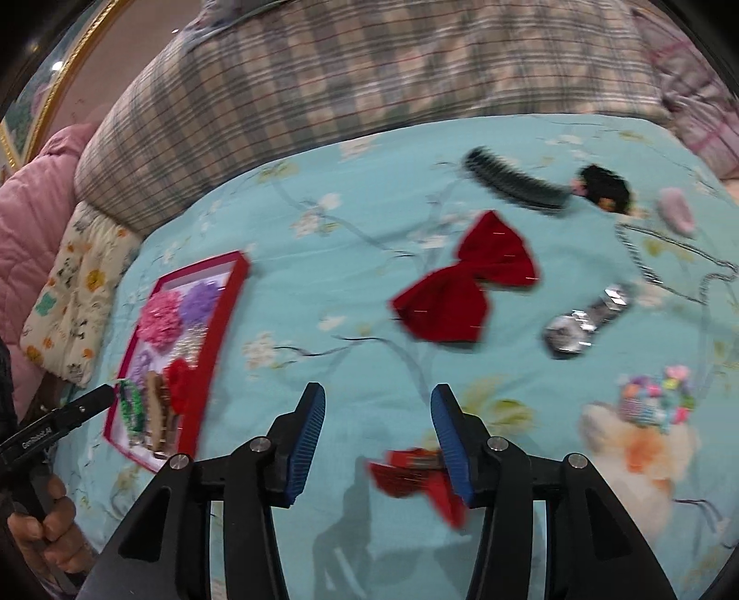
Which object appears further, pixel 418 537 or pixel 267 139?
pixel 267 139

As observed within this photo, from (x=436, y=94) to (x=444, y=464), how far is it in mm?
483

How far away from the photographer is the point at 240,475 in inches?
2.47

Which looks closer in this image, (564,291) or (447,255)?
(564,291)

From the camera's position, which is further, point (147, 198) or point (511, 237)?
point (147, 198)

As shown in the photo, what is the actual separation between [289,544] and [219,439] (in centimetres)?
12.8

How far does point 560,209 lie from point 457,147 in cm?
17.1

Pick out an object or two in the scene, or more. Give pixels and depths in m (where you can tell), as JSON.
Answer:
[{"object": "black hair tie", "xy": [605, 185]}, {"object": "chain", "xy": [652, 276]}, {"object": "dark comb clip", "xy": [513, 185], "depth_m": 0.247}, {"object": "silver watch", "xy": [587, 323], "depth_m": 0.157}, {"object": "large red bow", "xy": [467, 286], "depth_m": 0.207}, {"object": "small red bow clip", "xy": [411, 476], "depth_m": 0.139}]

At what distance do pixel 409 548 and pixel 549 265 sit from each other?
8.81 inches

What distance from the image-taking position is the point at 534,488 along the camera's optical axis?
6.2cm

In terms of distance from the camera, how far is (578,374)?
147mm

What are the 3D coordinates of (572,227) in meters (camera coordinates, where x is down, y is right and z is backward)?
(-0.081, 0.178, -0.202)

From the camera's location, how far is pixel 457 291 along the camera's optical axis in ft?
0.680

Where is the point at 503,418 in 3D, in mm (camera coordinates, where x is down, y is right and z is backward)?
(62, 78, -153)

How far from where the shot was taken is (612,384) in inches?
5.14

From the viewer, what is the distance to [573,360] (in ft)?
0.507

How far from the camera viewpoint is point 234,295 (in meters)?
0.320

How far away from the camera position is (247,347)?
280 millimetres
